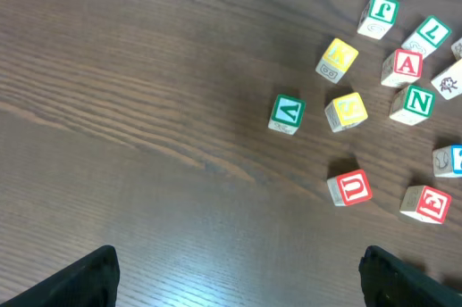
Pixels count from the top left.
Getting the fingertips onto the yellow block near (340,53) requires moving 11 cm right, 4 cm up and 26 cm forward.
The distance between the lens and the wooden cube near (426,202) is 29 cm.
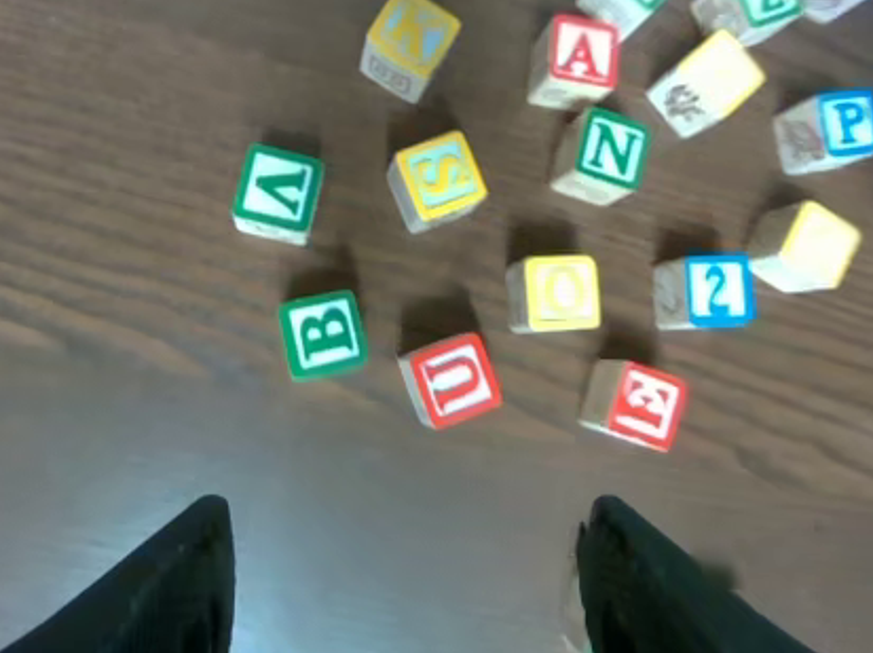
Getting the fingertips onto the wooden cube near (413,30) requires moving 0 cm right, 5 cm up and 23 cm forward.
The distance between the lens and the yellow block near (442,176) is 28 cm.
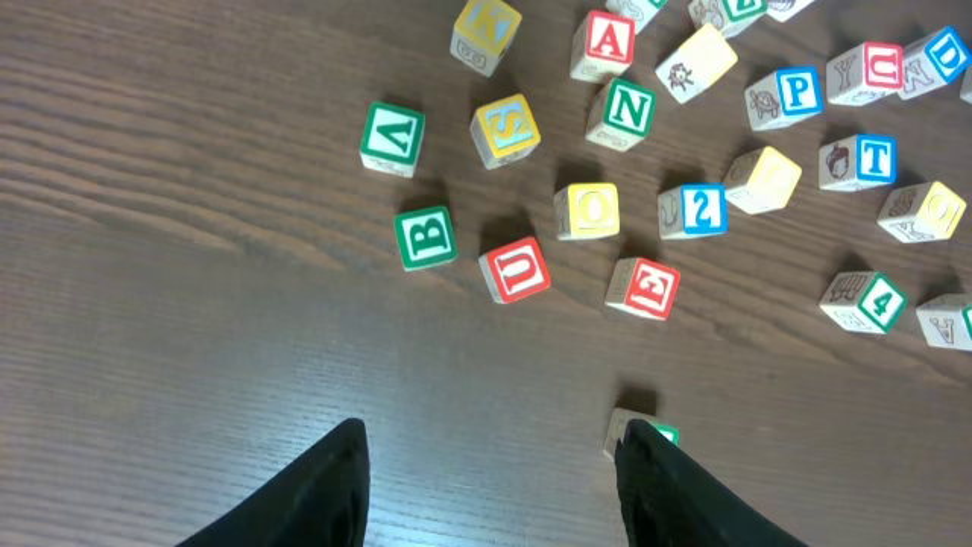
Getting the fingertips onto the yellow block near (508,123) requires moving 1 cm right, 3 cm up and 22 cm forward.
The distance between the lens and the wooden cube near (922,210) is 32 cm.
